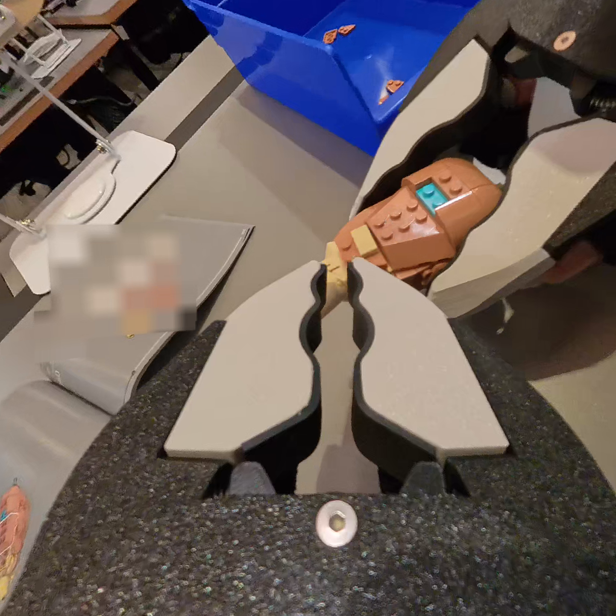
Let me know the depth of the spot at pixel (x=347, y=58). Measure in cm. 35.9 cm.
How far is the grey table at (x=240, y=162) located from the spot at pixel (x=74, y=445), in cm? 27.9 cm.
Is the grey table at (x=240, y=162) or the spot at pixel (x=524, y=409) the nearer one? The spot at pixel (x=524, y=409).
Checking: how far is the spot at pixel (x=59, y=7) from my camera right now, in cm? 163.1 cm.
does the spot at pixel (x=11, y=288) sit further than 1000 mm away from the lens No.
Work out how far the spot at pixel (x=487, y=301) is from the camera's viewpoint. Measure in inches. 4.8 in.
